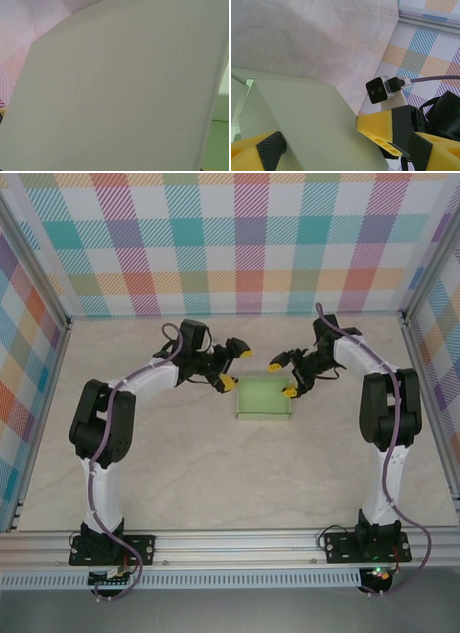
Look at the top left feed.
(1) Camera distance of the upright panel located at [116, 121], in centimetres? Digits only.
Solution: 9
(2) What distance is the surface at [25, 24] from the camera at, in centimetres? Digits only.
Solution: 26
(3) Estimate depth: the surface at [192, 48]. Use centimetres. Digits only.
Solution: 8
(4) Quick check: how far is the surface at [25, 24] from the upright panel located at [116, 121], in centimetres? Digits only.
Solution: 20
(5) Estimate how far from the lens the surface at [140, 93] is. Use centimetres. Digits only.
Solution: 9
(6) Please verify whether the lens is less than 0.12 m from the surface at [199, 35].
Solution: Yes.
